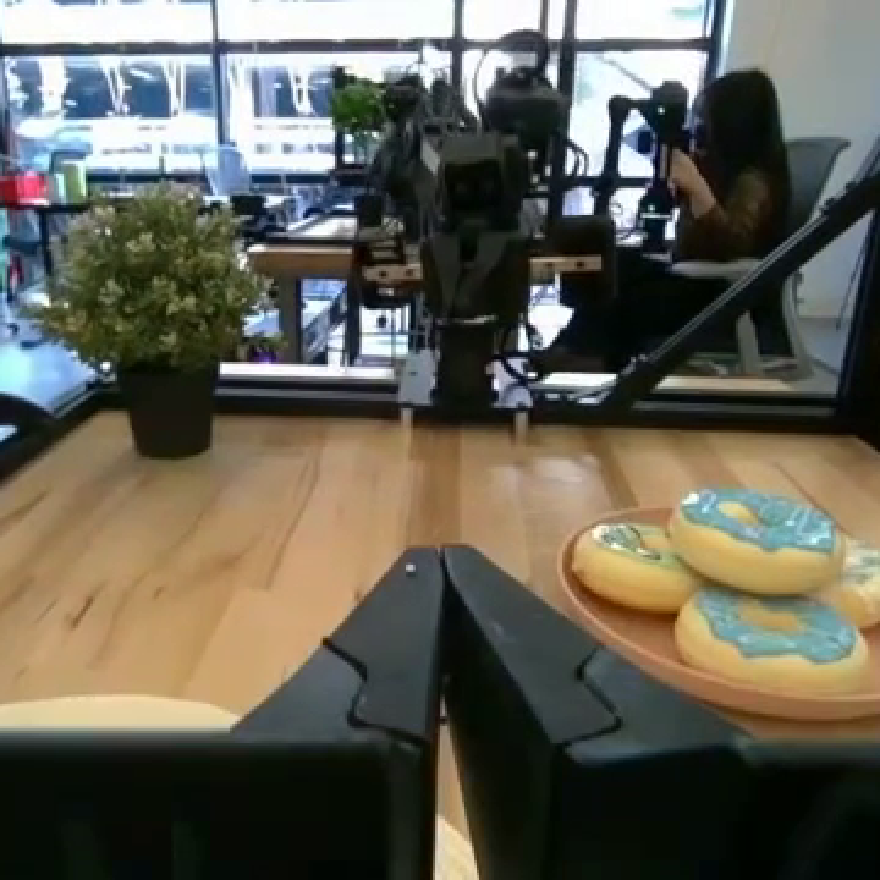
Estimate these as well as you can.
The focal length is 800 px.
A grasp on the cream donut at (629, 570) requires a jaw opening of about 0.065m.
